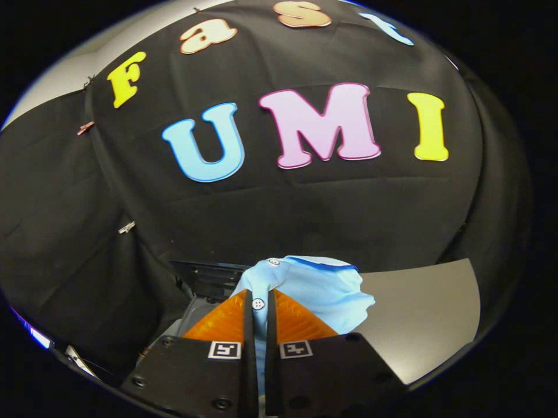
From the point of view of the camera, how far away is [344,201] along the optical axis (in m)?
0.672

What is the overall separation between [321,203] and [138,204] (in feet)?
3.215

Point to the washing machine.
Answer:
(207,279)

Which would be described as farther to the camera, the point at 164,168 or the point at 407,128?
the point at 164,168

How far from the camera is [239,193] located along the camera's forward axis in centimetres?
72.3

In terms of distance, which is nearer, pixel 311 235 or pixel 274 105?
pixel 274 105

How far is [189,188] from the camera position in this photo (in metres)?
0.742

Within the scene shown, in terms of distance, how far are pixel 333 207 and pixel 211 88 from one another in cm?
67.4

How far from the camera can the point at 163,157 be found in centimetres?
66.5

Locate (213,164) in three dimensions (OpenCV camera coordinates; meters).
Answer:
(-0.246, -0.196, 0.664)

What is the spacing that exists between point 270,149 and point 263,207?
10.55 inches

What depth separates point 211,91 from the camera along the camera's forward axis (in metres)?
0.490

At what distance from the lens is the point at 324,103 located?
0.482 metres

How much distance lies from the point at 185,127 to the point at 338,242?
0.830 meters

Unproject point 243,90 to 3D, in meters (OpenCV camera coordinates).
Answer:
(-0.105, -0.450, 0.485)

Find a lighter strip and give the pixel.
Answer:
[40, 337]

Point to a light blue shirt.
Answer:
[326, 287]

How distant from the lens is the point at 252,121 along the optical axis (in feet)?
1.804

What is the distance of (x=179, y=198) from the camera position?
0.786m

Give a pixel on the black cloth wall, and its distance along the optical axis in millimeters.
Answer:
(291, 215), 745 millimeters

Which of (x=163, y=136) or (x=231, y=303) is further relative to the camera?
(x=163, y=136)
